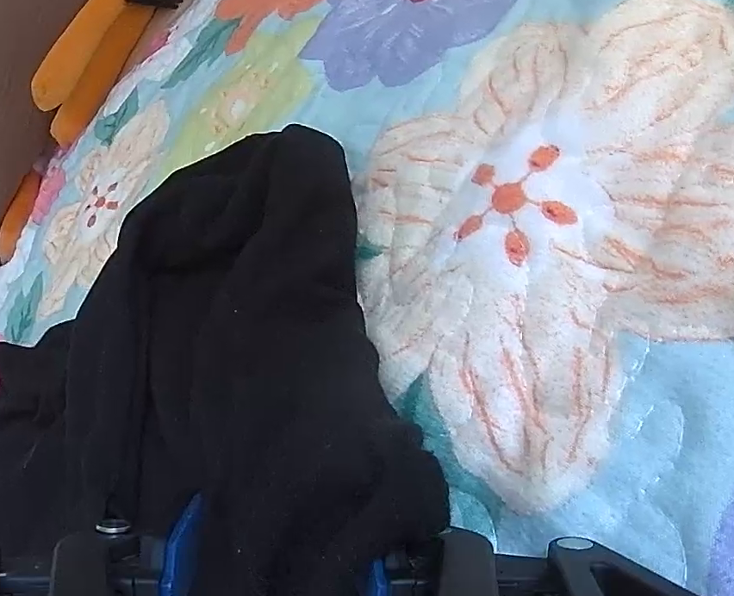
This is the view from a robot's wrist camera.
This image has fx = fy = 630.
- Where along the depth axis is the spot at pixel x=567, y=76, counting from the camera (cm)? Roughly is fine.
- around 17 cm
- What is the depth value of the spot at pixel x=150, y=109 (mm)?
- around 440 mm
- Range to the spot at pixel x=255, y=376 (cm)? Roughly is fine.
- around 15 cm
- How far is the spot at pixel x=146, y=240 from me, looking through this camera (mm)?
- around 200 mm
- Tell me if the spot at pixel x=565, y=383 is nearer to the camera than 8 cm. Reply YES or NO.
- NO
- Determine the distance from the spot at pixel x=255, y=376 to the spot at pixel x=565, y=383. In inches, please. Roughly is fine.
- around 3 in
